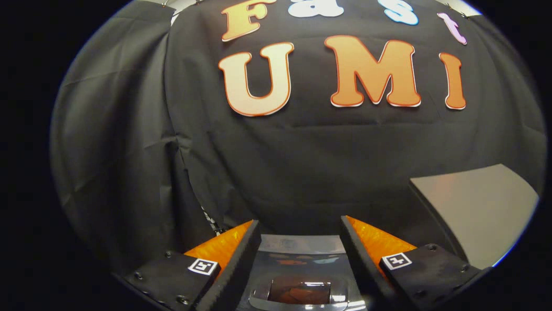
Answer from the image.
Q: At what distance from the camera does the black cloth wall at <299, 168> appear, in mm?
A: About 721 millimeters from the camera.
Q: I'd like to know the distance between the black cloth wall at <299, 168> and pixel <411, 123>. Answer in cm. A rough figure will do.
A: Straight line: 52 centimeters.
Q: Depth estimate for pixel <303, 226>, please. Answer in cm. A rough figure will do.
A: 83 centimeters, roughly.
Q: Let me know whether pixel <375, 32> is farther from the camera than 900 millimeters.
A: No.
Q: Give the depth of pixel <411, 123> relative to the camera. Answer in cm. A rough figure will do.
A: Estimated at 52 centimeters.
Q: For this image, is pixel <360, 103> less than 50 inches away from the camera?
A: Yes.
